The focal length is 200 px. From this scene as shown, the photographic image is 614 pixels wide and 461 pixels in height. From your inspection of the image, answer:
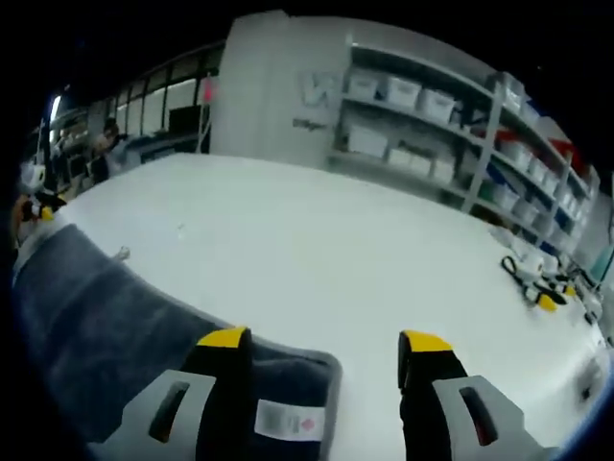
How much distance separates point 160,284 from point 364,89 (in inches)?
80.42

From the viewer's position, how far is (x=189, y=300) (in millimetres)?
192

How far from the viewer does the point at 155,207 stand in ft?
1.140

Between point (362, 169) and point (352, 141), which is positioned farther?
point (362, 169)

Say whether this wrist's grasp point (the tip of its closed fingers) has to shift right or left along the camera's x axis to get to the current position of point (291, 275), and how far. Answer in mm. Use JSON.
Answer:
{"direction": "left", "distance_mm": 50}

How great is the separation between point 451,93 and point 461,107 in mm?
207

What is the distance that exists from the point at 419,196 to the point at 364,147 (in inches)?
38.97

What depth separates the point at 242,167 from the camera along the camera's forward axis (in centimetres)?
67.5

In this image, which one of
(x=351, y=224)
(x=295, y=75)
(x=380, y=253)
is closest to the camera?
(x=380, y=253)

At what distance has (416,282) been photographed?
29.1 centimetres

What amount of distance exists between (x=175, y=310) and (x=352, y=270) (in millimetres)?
242

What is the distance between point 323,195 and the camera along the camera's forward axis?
1.777ft

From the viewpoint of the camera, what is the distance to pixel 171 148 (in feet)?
5.719

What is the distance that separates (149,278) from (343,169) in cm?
234.9

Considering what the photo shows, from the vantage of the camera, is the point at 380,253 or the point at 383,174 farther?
the point at 383,174

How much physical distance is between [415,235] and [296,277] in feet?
1.014

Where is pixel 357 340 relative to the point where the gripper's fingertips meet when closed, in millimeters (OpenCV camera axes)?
(28, 51, 67)

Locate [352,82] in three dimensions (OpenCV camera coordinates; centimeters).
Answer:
(30.3, -147.2, 147.0)

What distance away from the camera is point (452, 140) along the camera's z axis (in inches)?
73.67

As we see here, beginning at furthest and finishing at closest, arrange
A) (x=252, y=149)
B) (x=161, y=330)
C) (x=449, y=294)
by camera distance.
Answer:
(x=252, y=149) > (x=449, y=294) > (x=161, y=330)

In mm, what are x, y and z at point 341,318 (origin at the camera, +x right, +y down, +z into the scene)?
(24, 89, 217)

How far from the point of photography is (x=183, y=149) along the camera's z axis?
1.938m

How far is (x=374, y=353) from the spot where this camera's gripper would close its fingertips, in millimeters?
95

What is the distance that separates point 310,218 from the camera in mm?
413

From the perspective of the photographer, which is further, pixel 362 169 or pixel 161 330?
pixel 362 169

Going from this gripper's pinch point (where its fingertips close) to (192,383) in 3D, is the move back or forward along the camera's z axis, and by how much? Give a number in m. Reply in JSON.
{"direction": "back", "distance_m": 0.075}

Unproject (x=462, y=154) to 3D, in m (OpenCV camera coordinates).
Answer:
(1.765, -1.055, 1.901)
